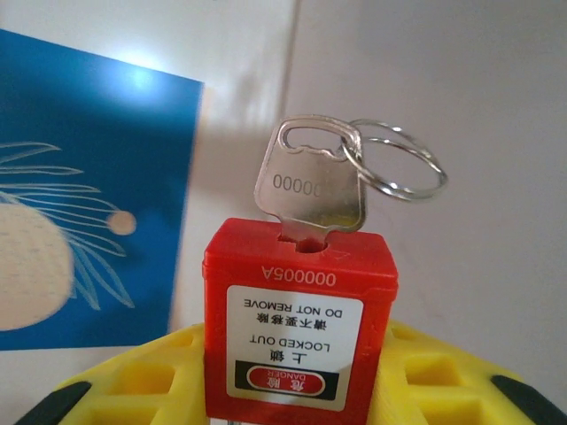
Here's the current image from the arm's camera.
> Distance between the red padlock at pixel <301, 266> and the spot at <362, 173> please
2.6 cm.
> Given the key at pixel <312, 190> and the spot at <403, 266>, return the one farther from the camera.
The spot at <403, 266>.
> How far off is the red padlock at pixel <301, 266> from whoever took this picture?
6.7 cm.
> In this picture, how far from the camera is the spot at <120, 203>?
50.3 cm.
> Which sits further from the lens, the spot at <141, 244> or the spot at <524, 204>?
The spot at <141, 244>.
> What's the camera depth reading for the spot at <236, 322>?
7.2 cm.
